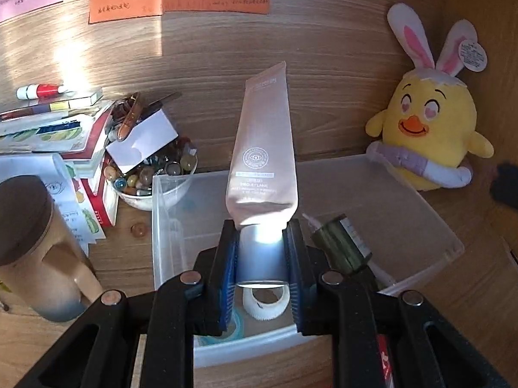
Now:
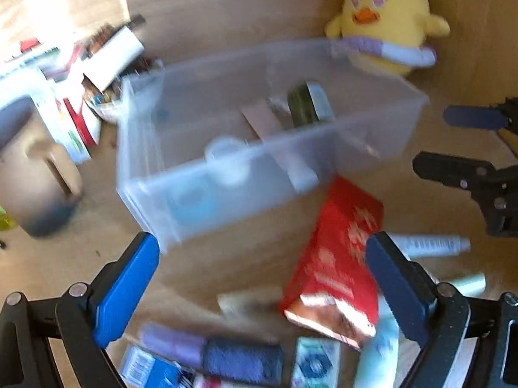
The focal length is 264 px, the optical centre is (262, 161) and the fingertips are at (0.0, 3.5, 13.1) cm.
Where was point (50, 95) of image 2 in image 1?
[69, 179]
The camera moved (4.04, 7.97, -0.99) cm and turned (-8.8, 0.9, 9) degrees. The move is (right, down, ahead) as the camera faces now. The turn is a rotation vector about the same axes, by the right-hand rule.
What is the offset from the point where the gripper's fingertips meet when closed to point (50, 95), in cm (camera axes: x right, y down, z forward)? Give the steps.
Same point in image 1: (69, 179)
Lens distortion: too large to triangulate
Depth ~ 19.8 cm
Right of the camera ~ -21.5 cm
Down from the camera ~ -6.7 cm
From the fingertips = (right, down, depth) - fingertips = (-21.5, -6.7, 19.8) - (0.0, 3.5, 13.1) = (-21.5, -10.2, 6.7) cm
If I closed now, would that point be between the fingertips? no
